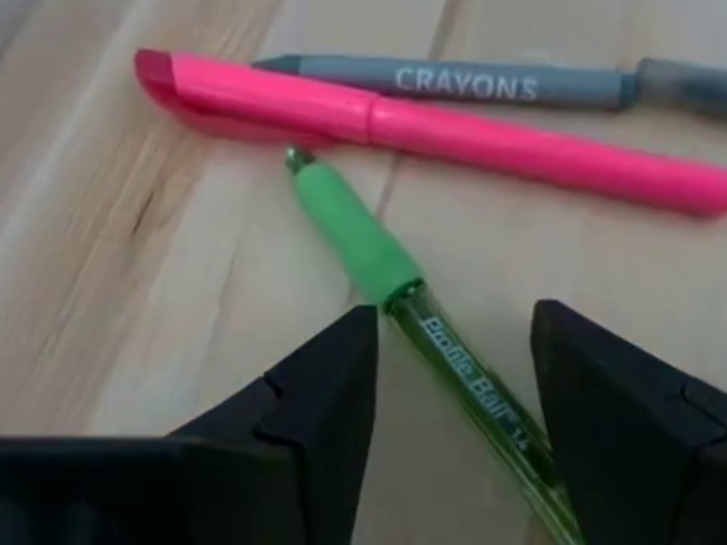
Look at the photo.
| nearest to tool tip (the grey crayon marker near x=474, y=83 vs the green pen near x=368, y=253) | the green pen |
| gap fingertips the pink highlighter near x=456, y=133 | 0.039 m |
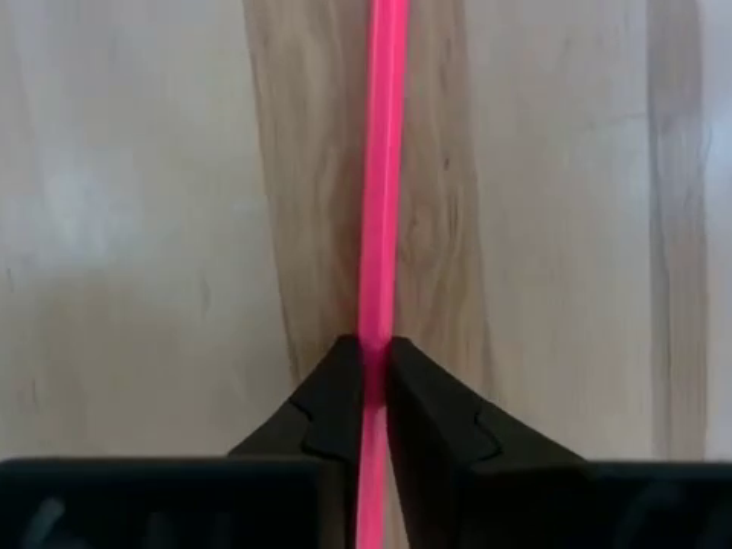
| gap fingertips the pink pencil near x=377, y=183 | 0.042 m |
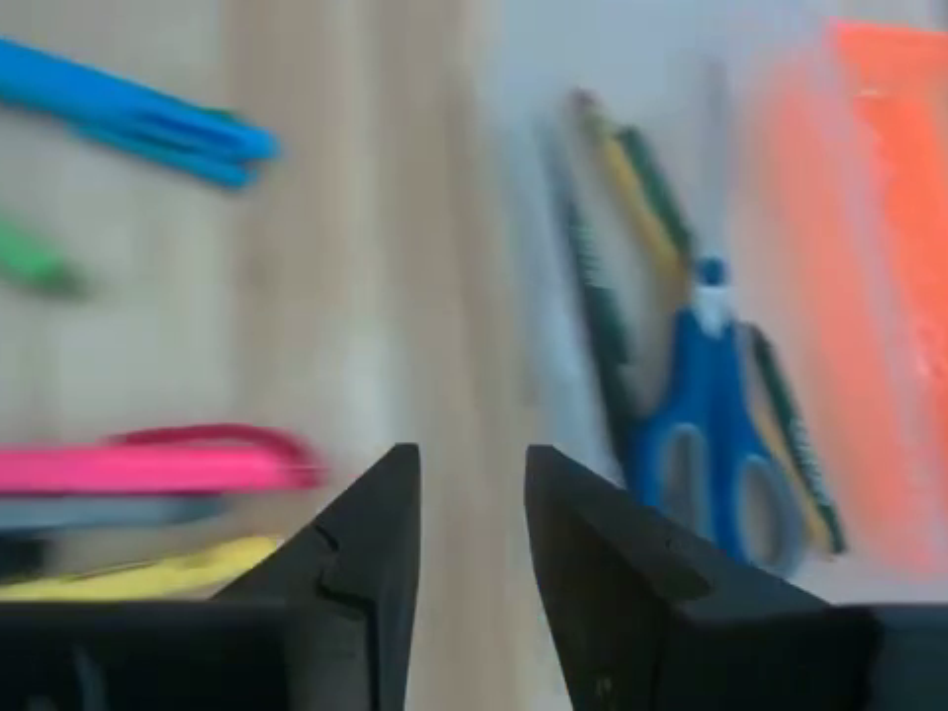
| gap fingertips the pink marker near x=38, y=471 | 0.104 m |
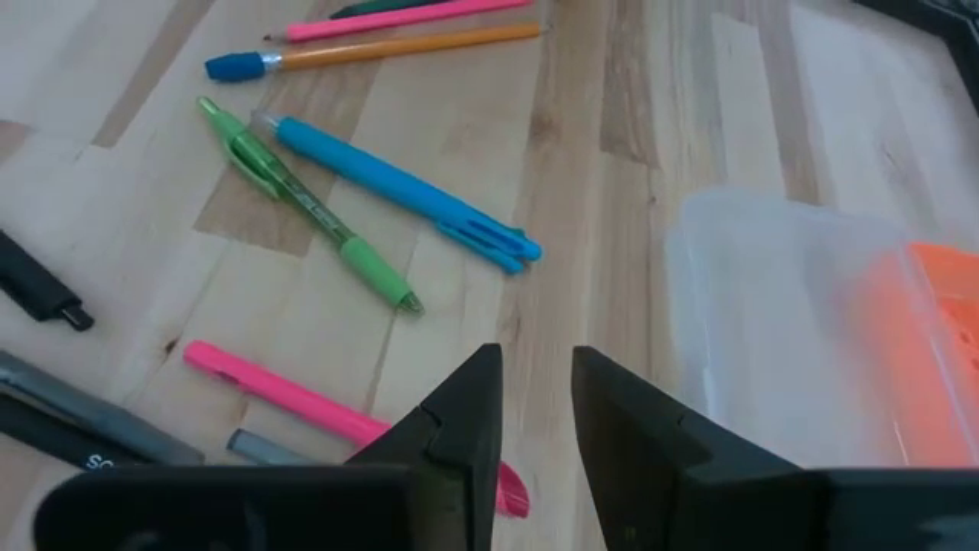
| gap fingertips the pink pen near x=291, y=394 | 0.111 m |
